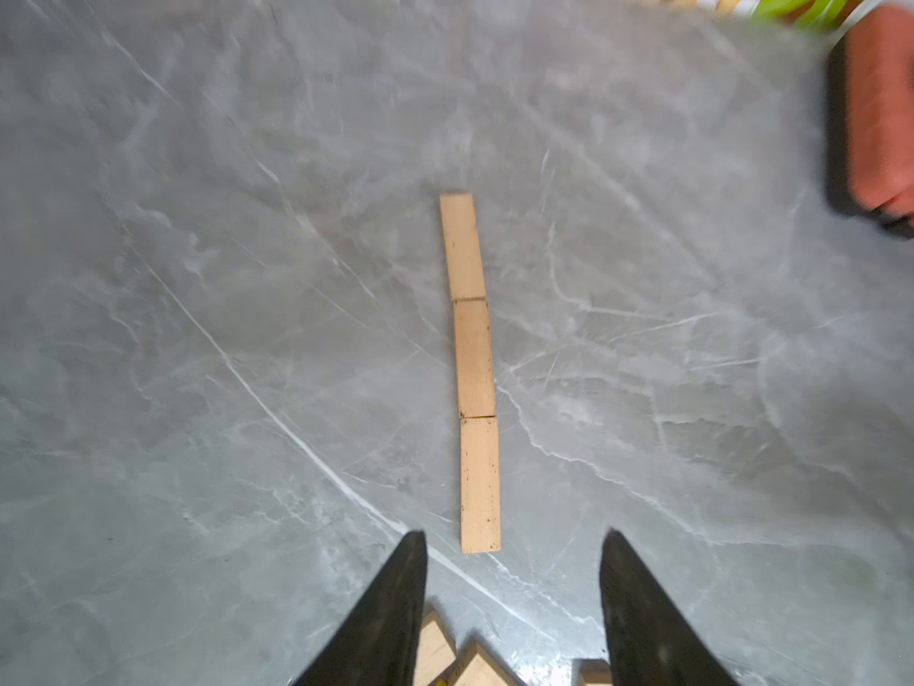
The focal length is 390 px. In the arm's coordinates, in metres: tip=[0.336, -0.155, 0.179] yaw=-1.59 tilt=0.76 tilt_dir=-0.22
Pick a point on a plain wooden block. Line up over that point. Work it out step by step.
Plain wooden block: pixel (436, 655)
Going straight down, the gripper lands at: (466, 494)
Error right in the picture ~ -0.014 m
Error up in the picture ~ -0.082 m
Picture right, in the arm's axes = (cos(yaw), sin(yaw)) = (cos(-1.59), sin(-1.59)) = (-0.019, -1.000)
Picture up, in the arm's axes = (-sin(yaw), cos(yaw)) = (1.000, -0.019)
Move = error right * picture right + error up * picture up = -0.014 * (-0.019, -1.000) + (-0.082) * (1.000, -0.019) = (-0.082, 0.016) m
New position = tip + move = (0.336, -0.155) + (-0.082, 0.016) = (0.254, -0.139) m
Distance to move = sqrt((-0.082)**2 + 0.016**2) = 0.084 m
Lined up before the move (within 0.02 m)? 0.084 >= 0.02, so no
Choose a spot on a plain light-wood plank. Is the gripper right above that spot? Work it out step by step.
Plain light-wood plank: pixel (481, 522)
Going straight down, the gripper lands at: (466, 494)
Error right in the picture ~ 0.010 m
Error up in the picture ~ -0.016 m
Picture right, in the arm's axes = (cos(yaw), sin(yaw)) = (cos(-1.59), sin(-1.59)) = (-0.019, -1.000)
Picture up, in the arm's axes = (-sin(yaw), cos(yaw)) = (1.000, -0.019)
Move = error right * picture right + error up * picture up = 0.010 * (-0.019, -1.000) + (-0.016) * (1.000, -0.019) = (-0.016, -0.010) m
New position = tip + move = (0.336, -0.155) + (-0.016, -0.010) = (0.320, -0.165) m
Distance to move = sqrt((-0.016)**2 + (-0.010)**2) = 0.019 m
Lined up (within 0.02 m)? 0.019 < 0.02, so yes
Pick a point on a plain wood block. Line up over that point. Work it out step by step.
Plain wood block: pixel (470, 310)
Going straight down, the gripper lands at: (466, 494)
Error right in the picture ~ -0.001 m
Error up in the picture ~ 0.111 m
Picture right, in the arm's axes = (cos(yaw), sin(yaw)) = (cos(-1.59), sin(-1.59)) = (-0.019, -1.000)
Picture up, in the arm's axes = (-sin(yaw), cos(yaw)) = (1.000, -0.019)
Move = error right * picture right + error up * picture up = -0.001 * (-0.019, -1.000) + 0.111 * (1.000, -0.019) = (0.111, -0.001) m
New position = tip + move = (0.336, -0.155) + (0.111, -0.001) = (0.447, -0.156) m
Distance to move = sqrt(0.111**2 + (-0.001)**2) = 0.111 m
Lined up before the move (within 0.02 m)? 0.111 >= 0.02, so no
